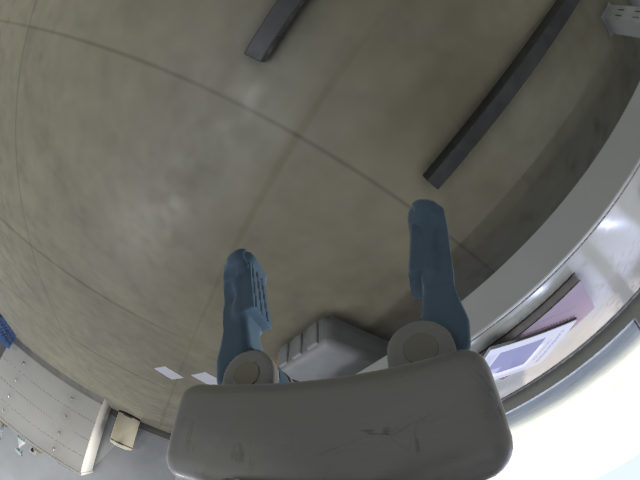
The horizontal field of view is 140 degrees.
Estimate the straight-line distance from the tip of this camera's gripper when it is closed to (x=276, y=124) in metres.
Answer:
0.24

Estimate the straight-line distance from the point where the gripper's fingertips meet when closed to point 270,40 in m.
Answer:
0.25

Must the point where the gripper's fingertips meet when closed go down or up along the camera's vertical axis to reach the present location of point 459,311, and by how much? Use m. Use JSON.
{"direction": "down", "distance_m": 0.019}

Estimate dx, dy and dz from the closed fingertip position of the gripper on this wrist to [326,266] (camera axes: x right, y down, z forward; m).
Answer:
(0.006, 0.044, 0.317)

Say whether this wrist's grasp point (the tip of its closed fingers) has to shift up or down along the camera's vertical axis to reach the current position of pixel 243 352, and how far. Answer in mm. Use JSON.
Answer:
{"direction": "down", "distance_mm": 36}

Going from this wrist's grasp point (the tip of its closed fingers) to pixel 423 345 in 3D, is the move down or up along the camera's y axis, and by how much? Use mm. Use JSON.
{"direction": "down", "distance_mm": 26}

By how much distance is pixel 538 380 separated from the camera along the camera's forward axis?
1.853 feet

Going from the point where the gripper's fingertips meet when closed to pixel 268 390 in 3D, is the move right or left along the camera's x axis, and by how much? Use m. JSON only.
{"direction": "left", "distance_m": 0.016}

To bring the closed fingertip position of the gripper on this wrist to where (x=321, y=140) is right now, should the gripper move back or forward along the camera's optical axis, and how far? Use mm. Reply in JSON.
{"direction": "forward", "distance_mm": 193}

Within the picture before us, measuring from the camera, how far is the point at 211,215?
1.252 feet

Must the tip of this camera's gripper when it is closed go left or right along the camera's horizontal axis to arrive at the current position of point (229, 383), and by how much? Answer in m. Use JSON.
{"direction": "left", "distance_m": 0.033}

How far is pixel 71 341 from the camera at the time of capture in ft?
2.54

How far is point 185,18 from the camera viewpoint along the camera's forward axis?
210mm

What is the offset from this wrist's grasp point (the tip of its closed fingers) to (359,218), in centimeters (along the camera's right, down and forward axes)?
(5.3, -3.3, 26.1)

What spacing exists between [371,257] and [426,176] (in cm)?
16.4

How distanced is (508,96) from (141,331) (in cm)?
96.5

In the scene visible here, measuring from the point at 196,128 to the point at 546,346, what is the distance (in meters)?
0.60

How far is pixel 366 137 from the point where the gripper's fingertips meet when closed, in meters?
0.24

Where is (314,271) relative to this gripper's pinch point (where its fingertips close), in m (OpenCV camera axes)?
(-0.015, 0.053, 0.324)

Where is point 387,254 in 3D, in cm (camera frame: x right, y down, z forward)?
(11.2, 2.4, 42.4)
